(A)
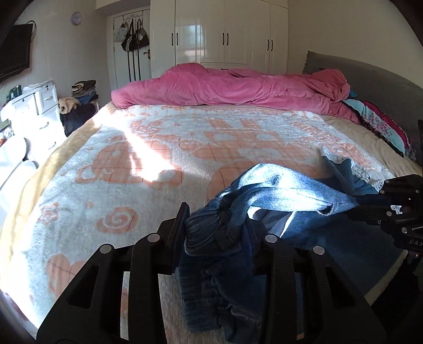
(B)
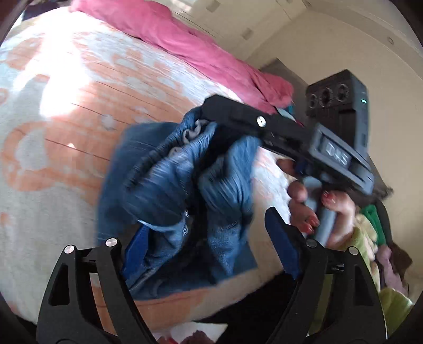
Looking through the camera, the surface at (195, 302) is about 0.131 m away.
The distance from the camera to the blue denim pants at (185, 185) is 0.101 m.
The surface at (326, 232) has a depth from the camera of 0.109 m.
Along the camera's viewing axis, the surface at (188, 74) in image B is 0.568 m out.
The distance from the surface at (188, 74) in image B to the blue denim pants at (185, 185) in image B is 0.610 m.
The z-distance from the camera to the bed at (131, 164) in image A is 0.328 m.
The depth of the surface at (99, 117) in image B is 0.189 m.
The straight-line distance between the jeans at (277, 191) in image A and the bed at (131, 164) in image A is 0.314 m.
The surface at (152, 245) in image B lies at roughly 0.106 m from the camera.
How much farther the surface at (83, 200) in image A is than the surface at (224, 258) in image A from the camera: 0.075 m.
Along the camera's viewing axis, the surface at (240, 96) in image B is 0.823 m out.
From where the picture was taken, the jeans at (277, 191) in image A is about 0.106 m away.
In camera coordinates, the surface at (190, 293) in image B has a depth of 0.137 m.
